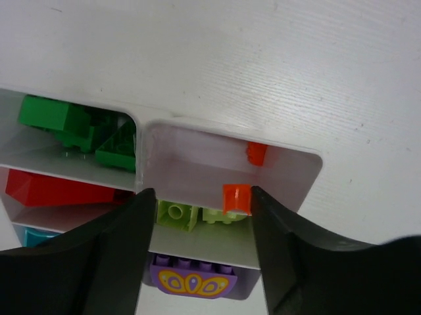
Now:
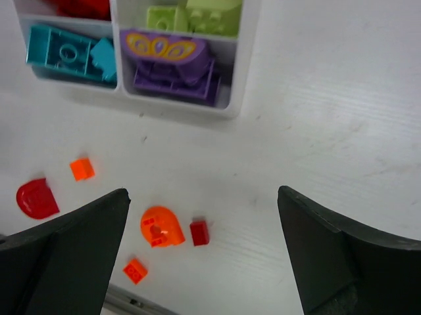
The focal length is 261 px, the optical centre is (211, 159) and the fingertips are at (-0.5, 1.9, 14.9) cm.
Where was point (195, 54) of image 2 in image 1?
[228, 288]
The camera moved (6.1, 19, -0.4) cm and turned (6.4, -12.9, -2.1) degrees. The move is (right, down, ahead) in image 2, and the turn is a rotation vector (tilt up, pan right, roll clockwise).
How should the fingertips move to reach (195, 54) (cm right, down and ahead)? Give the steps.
In image 1: (228, 288)
Lens distortion: small
With the camera's turn undone = (228, 288) rotated by (-6.4, 12.9, 2.1) degrees = (286, 335)
Parallax in y = 335 - 54 = 281 px
Pixels from centre = 335 - 159 = 176 px
Depth = (focal length × move down - pixels from centre × move ahead) / parallax = (261 × 19 - 176 × (-0.4)) / 281 = (4959 - (-70.4)) / 281 = 5029.4 / 281 = 17.9 cm
Right of the camera = (x - centre x) × depth / focal length = (195 - 211) × 17.9 / 261 = -1.1 cm
Down from the camera = (y - centre y) × depth / focal length = (54 - 159) × 17.9 / 261 = -7.2 cm
Offset = (right, down, depth) - fingertips = (-1.1, -7.2, 17.9) - (-0.5, 1.9, 14.9) = (-0.6, -9.1, 3.0) cm
Between the fingers? no
